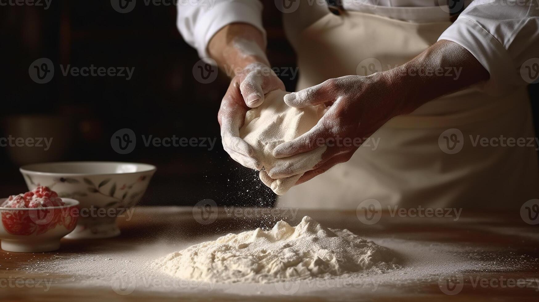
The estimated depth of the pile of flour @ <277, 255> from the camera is 1018 mm.
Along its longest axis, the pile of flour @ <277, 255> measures 310 mm.
